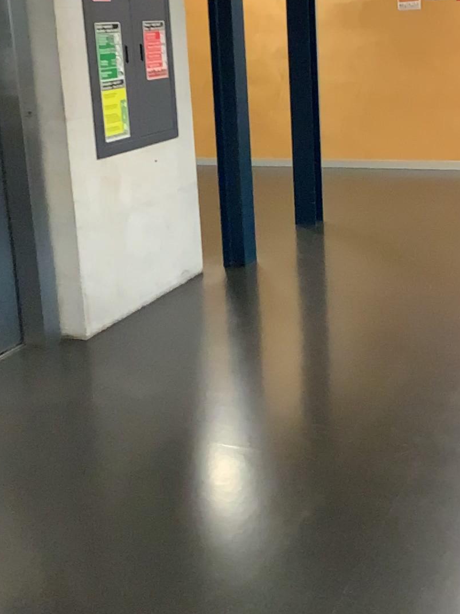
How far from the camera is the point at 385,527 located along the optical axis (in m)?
2.68

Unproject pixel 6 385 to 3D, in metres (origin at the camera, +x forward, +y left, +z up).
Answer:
(3.88, 0.93, -0.32)

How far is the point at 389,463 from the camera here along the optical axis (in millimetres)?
3042

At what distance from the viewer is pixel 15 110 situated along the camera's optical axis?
13.5ft

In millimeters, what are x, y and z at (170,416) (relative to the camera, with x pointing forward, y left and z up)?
(3524, 225, -408)

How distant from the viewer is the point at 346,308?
4.55 metres

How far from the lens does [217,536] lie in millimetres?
2696

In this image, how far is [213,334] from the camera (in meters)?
4.40

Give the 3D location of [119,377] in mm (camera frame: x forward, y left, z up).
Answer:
(3944, 472, -295)

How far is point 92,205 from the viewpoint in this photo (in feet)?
14.5

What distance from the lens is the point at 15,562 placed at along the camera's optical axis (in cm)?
263

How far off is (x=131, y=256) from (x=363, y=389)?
166 cm

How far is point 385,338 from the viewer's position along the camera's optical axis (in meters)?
4.13
